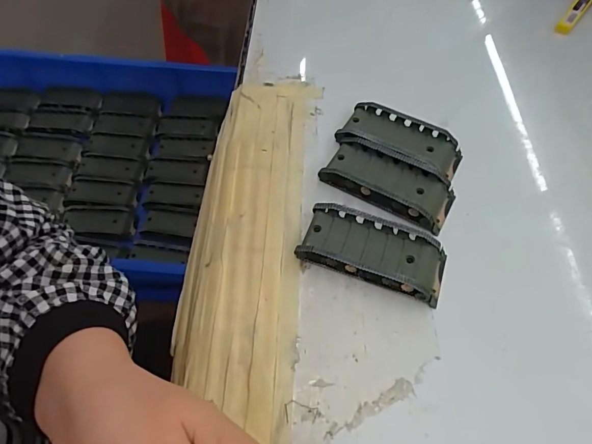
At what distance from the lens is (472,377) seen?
0.810ft

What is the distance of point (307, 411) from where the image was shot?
0.232 metres

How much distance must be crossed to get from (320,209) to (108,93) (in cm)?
54.3

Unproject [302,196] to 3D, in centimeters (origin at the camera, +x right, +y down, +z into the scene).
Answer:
(0.5, -2.0, 31.3)

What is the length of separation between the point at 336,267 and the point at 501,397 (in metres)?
0.124

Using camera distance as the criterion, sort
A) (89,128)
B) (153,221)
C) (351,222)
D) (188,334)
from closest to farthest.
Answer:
(188,334) → (351,222) → (153,221) → (89,128)

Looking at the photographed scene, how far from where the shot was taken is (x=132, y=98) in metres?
0.669

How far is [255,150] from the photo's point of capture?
0.325 metres

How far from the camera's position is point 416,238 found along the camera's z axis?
11.02 inches

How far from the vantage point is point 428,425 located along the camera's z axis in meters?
0.231

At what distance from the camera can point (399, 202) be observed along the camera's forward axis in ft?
0.963

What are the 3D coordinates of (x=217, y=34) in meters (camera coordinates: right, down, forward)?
(-0.174, -0.414, 0.901)

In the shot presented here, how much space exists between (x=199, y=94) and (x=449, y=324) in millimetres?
565

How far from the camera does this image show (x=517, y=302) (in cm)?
27.3

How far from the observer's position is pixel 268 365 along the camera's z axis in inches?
9.48

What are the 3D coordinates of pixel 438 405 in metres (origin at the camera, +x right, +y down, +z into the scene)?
(0.083, 0.106, 0.237)

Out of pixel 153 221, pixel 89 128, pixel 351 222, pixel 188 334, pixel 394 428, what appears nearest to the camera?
pixel 394 428

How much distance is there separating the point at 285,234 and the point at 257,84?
165mm

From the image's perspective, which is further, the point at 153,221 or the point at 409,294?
the point at 153,221

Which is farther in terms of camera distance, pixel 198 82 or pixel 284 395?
pixel 198 82

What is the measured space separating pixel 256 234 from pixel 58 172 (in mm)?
453

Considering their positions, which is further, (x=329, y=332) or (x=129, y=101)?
(x=129, y=101)

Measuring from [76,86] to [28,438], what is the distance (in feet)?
1.926
